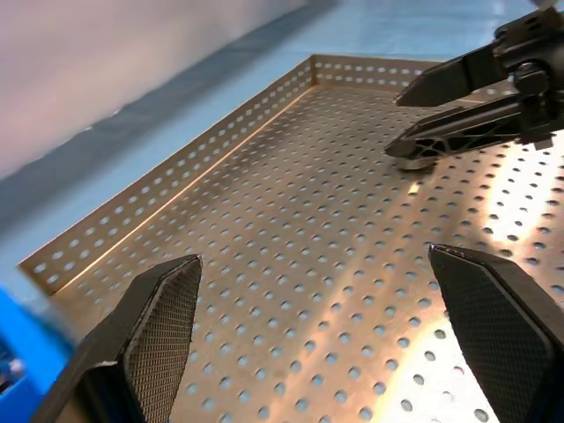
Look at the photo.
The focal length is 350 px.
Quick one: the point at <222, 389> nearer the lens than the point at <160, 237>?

yes

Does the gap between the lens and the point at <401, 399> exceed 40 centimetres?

no

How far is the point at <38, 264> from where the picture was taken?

26 centimetres

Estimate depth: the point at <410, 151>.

24 centimetres

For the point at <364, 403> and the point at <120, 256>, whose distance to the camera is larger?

the point at <120, 256>

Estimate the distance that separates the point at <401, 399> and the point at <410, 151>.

16 centimetres

